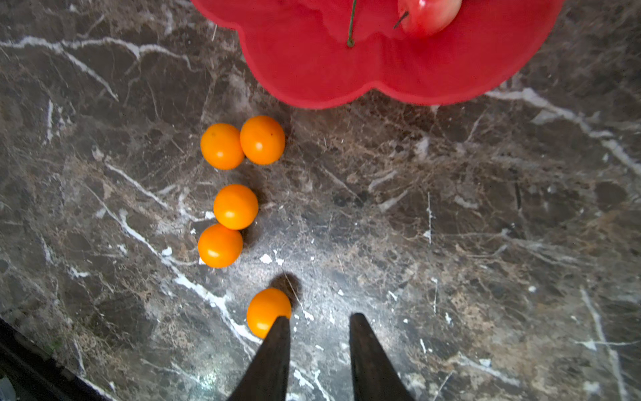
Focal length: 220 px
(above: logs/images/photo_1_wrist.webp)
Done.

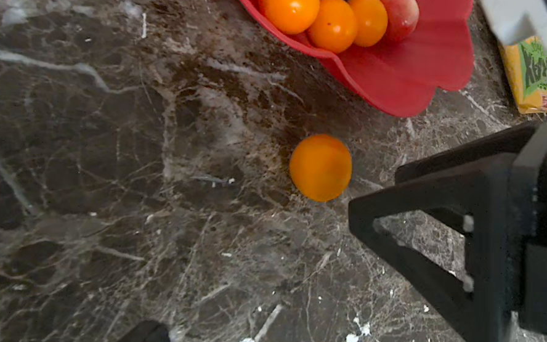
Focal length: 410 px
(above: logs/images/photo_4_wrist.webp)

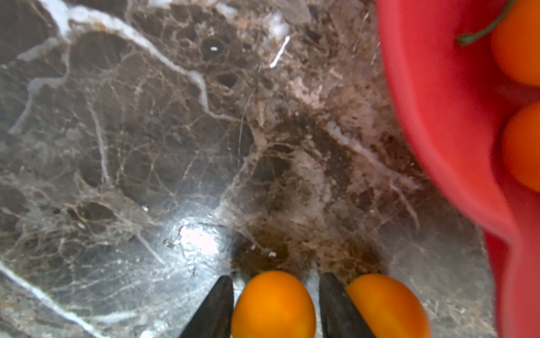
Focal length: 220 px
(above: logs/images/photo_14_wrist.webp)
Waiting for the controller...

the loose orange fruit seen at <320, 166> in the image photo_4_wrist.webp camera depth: 0.212 metres
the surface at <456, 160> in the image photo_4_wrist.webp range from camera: 0.198 metres
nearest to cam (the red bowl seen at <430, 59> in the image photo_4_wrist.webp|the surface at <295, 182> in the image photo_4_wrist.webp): the surface at <295, 182> in the image photo_4_wrist.webp
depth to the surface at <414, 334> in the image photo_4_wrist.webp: 0.262 metres
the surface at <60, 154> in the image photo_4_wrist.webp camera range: 0.182 metres
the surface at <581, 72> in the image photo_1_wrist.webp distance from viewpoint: 0.140 metres
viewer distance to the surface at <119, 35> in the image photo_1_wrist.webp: 0.213 metres
